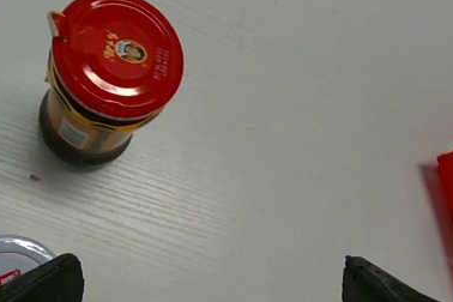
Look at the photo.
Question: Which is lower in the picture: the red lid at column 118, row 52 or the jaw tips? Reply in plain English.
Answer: The jaw tips are lower in the picture.

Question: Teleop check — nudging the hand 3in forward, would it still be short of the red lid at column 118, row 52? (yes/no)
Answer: Yes.

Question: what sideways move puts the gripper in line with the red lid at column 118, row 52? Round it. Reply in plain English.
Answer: Compared with the fingertips, the red lid at column 118, row 52 sits off to the side by 2in left.

